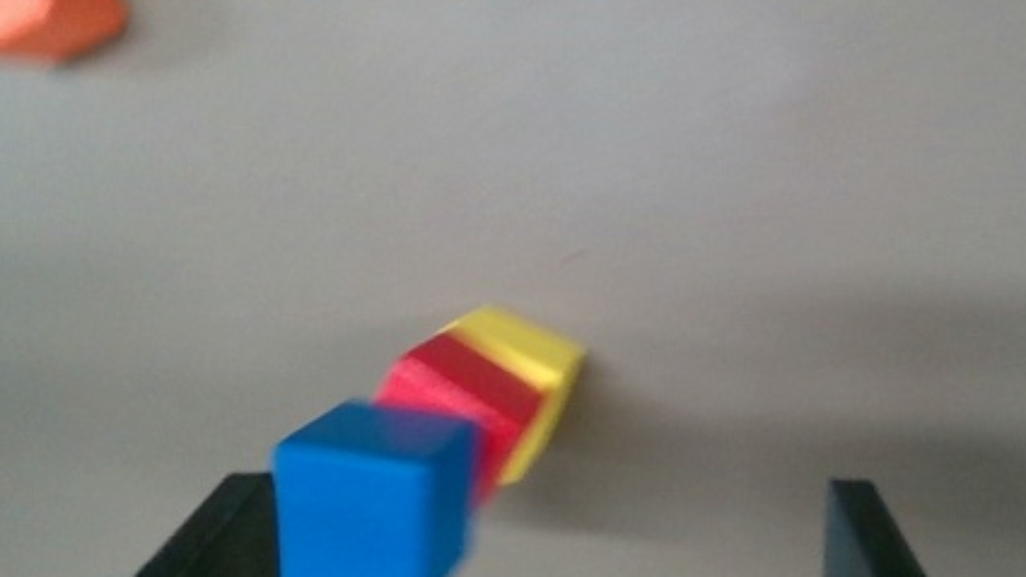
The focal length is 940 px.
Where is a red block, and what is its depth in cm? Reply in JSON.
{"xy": [438, 377], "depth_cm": 31.8}
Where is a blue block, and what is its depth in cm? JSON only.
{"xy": [372, 484], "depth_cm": 25.7}
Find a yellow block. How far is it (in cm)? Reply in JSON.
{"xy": [529, 351], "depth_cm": 37.7}
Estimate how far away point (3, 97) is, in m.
0.457
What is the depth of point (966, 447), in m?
0.381
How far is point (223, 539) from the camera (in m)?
0.128
